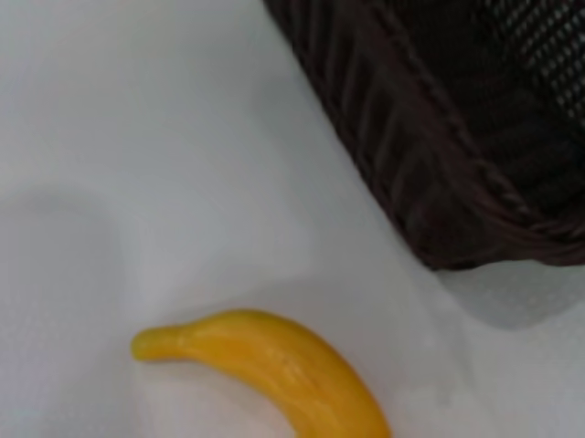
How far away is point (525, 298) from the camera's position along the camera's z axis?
12.84 inches

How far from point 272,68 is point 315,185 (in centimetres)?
9.2

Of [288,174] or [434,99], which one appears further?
[288,174]

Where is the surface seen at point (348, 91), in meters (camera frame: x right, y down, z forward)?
(0.028, -0.072, 0.310)

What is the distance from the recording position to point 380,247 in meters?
0.329

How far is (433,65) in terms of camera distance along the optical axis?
389mm

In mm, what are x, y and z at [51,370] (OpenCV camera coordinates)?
(-126, 77, 285)

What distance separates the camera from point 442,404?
296 millimetres

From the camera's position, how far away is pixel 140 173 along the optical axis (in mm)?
335

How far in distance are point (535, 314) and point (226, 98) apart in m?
0.232

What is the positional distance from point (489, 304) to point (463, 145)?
123 mm

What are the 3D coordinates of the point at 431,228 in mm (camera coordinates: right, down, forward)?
(68, 4, 284)

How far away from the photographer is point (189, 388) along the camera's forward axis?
28.9 centimetres

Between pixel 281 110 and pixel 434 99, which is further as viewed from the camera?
pixel 281 110

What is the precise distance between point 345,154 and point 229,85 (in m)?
0.090

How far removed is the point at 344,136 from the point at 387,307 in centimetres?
10.7

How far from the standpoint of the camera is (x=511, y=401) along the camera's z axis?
301 millimetres

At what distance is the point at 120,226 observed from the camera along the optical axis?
12.58 inches

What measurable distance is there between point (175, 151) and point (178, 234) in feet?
0.186

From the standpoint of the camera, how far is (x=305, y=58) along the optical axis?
1.153ft
